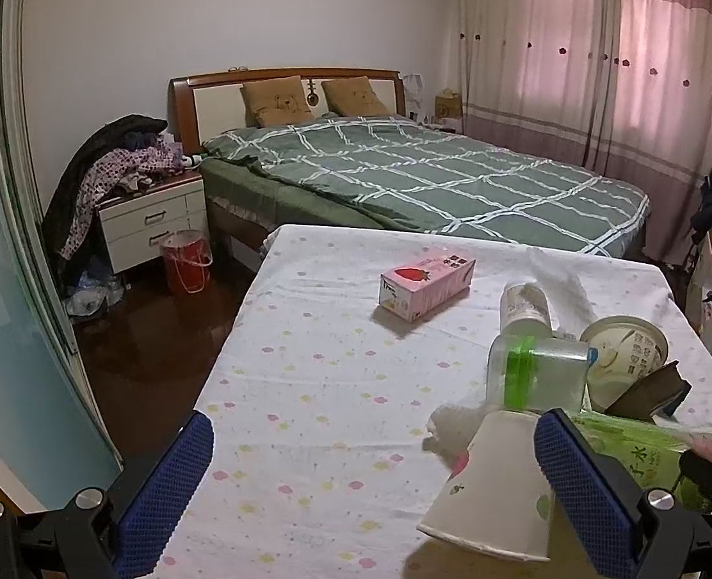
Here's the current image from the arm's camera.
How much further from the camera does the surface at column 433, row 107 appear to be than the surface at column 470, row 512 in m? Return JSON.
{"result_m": 3.32}

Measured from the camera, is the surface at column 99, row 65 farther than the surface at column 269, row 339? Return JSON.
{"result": true}

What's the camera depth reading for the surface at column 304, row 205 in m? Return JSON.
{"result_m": 1.43}

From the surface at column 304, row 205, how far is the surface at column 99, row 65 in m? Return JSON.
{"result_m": 1.54}

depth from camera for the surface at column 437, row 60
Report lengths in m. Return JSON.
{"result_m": 3.26}

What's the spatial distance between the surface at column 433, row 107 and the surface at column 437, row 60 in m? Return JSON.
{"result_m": 0.48}

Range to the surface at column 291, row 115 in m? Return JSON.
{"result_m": 2.25}

